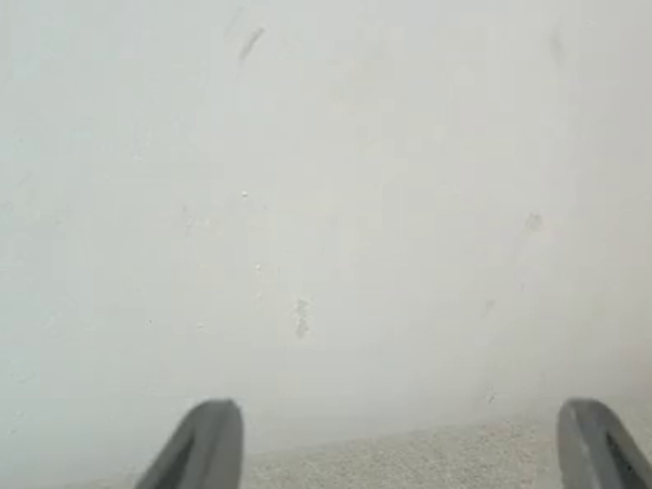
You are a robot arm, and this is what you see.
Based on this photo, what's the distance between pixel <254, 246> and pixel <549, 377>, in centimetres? Roughly 20.5cm
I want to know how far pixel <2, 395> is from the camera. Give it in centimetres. Roughly 38.1cm
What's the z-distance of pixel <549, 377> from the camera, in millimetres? Roughly 475mm
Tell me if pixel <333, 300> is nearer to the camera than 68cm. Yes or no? Yes
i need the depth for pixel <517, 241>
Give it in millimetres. Roughly 427mm
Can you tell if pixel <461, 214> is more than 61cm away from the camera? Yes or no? No
